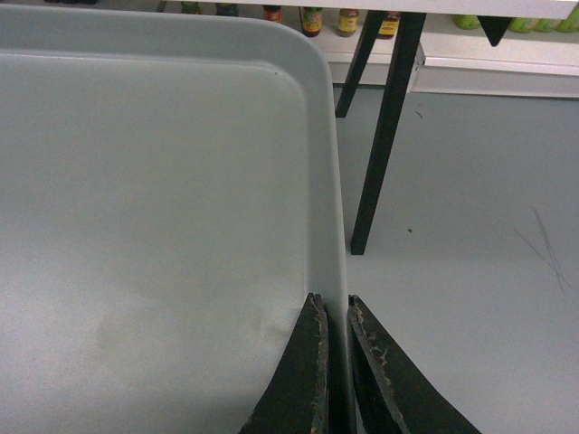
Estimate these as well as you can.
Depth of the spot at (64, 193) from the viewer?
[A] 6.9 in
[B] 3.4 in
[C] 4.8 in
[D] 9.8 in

[C] 4.8 in

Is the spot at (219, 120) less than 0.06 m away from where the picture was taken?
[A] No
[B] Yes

[A] No

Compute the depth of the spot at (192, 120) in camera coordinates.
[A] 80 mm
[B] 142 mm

[B] 142 mm

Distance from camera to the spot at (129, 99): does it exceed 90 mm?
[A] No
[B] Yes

[B] Yes

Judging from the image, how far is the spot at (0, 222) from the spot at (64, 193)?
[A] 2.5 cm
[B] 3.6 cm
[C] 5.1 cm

[A] 2.5 cm

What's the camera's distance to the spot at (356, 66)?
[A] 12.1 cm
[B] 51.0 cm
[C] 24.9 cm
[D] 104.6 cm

[D] 104.6 cm

